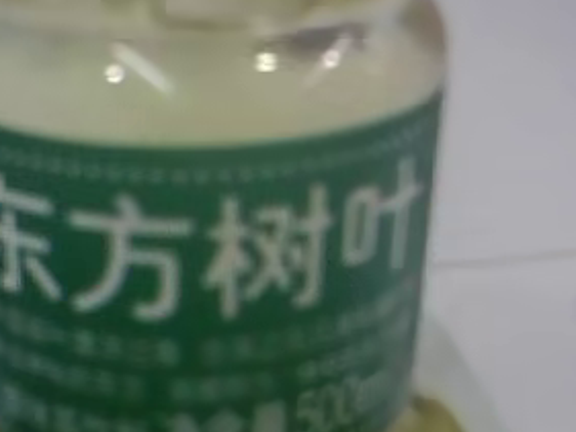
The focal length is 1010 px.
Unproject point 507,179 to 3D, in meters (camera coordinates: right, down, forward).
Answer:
(0.133, -0.022, 0.640)

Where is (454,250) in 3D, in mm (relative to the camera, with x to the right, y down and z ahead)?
(91, 19, 572)

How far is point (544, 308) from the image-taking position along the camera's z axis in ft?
1.754

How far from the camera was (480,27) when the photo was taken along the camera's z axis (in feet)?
2.755

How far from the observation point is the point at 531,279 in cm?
55.4

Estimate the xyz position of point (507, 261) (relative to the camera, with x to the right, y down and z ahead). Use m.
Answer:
(0.118, 0.025, 0.567)

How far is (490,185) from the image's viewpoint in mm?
634

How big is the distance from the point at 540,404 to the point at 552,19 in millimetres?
470

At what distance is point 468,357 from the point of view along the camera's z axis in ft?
1.630

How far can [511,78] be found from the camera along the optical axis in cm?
76.3

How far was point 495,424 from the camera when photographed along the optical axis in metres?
0.460

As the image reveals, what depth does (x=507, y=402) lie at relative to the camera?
18.58 inches

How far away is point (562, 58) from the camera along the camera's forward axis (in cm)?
79.7
